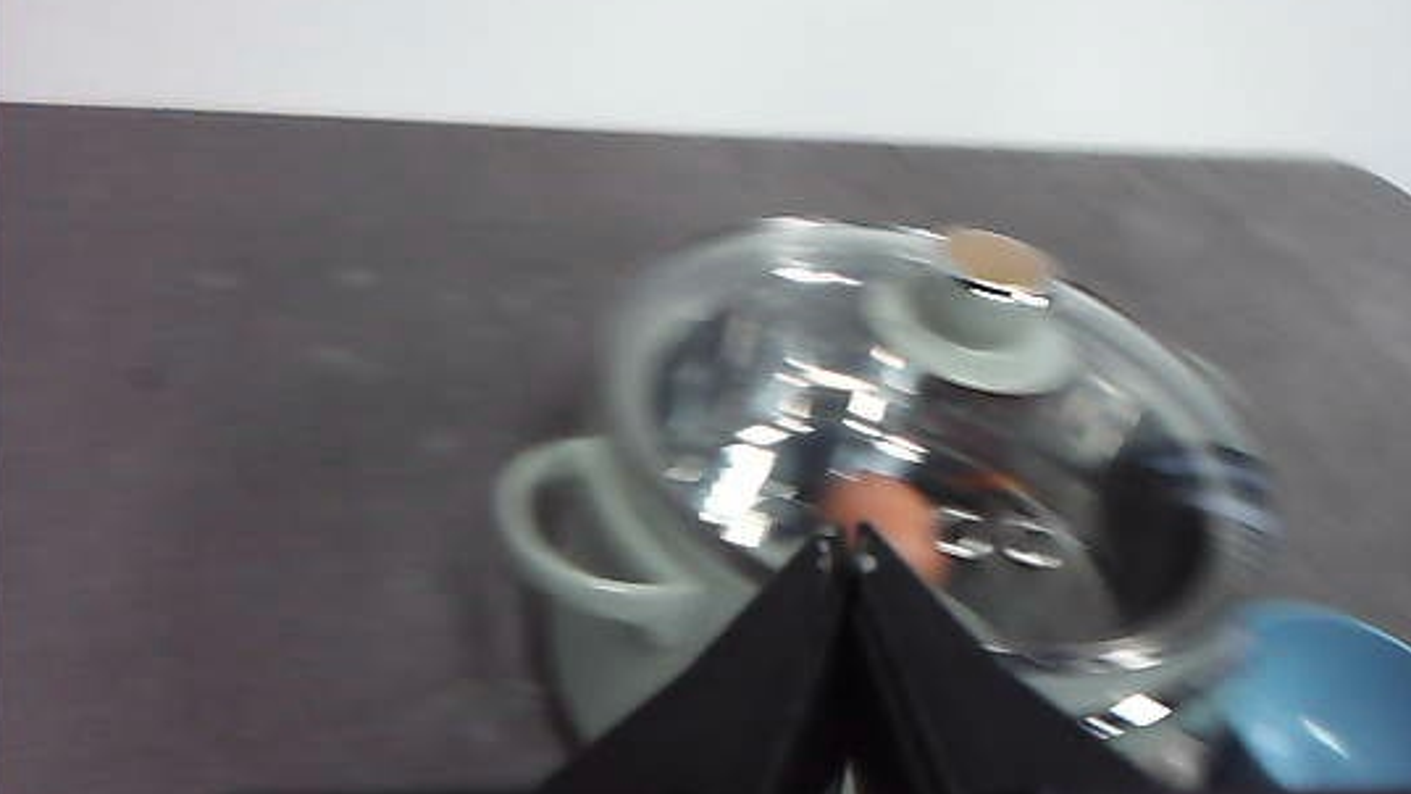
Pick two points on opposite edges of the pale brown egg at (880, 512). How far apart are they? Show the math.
Actual span ~ 4.4 cm
Edge pixels: (832, 487), (934, 541)
Span in pixels = sqrt((934 - 832)**2 + (541 - 487)**2) = 115 px
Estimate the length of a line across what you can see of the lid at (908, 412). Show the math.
Actual span ~ 23.4 cm
Edge pixels: (616, 318), (1271, 529)
Span in pixels = sqrt((1271 - 616)**2 + (529 - 318)**2) = 688 px
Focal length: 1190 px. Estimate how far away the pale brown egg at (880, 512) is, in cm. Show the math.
Distance = focal length * actual span / span in pixels = 1190 * 4.4 / 115 = 45.5 cm
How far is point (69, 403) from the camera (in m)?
0.51
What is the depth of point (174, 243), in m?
0.62
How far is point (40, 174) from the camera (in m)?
0.64
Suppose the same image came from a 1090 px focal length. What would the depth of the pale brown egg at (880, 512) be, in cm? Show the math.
Distance = focal length * actual span / span in pixels = 1090 * 4.4 / 115 = 41.7 cm
